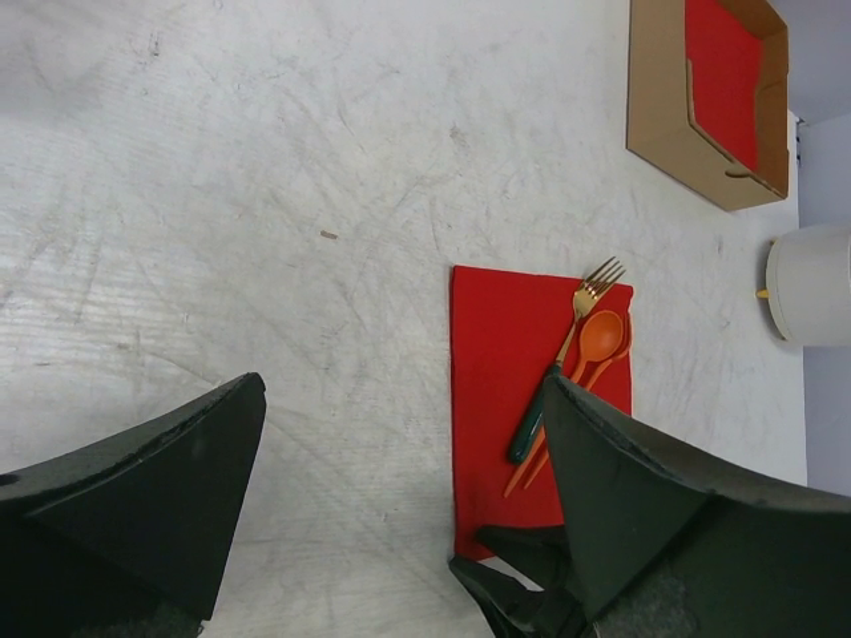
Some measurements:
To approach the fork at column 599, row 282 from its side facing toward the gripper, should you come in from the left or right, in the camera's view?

Left.

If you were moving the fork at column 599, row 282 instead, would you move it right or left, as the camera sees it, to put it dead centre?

Left.

